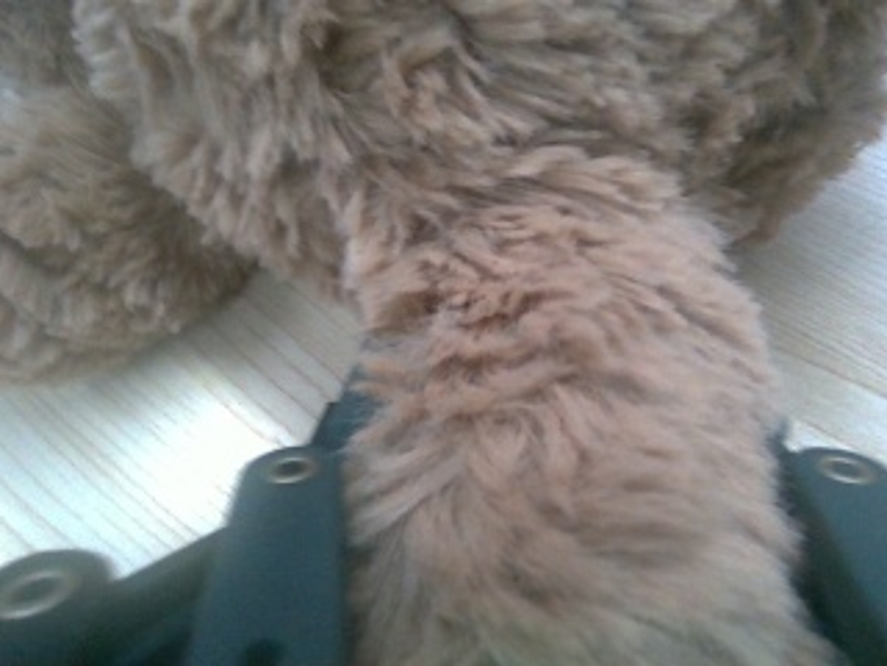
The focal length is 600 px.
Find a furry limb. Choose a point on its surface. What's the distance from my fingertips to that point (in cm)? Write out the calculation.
Where the fingertips would meet: at (526, 367), depth ~ 11.2 cm
Furry limb: at (56, 265), depth ~ 11.7 cm
Forward = object depth - fingertip depth = 11.7 - 11.2 = 0.5 cm
Right of the fingertips ~ -9.1 cm
Down from the fingertips ~ -2.0 cm
Straight-line distance = sqrt(forward**2 + right**2 + down**2) = sqrt(0.5**2 + (-9.1)**2 + (-2.0)**2) = 9.3 cm
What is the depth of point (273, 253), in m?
0.098
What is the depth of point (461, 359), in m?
0.076
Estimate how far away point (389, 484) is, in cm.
7.1
